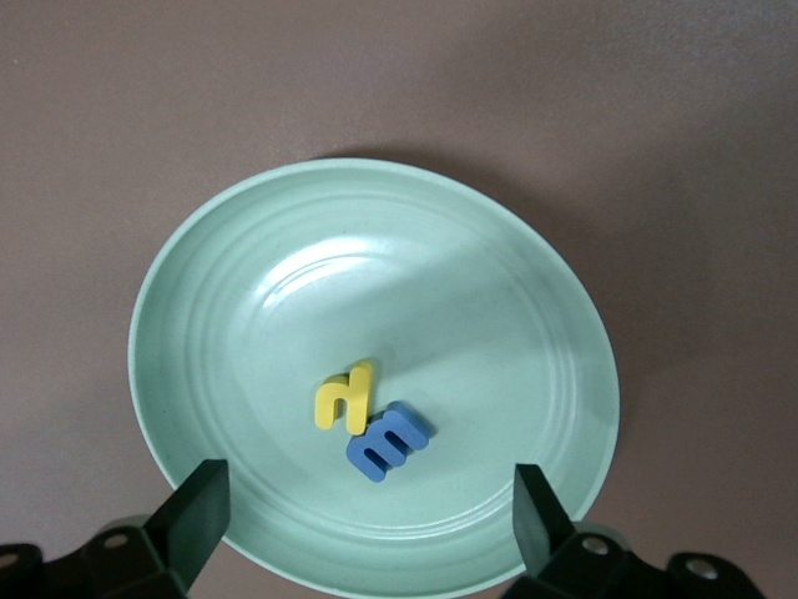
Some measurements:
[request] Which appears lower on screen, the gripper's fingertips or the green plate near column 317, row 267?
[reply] the gripper's fingertips
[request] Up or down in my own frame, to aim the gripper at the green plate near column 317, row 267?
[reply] up
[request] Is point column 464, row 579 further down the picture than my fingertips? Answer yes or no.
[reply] yes
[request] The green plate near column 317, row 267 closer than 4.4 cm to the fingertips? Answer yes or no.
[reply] no
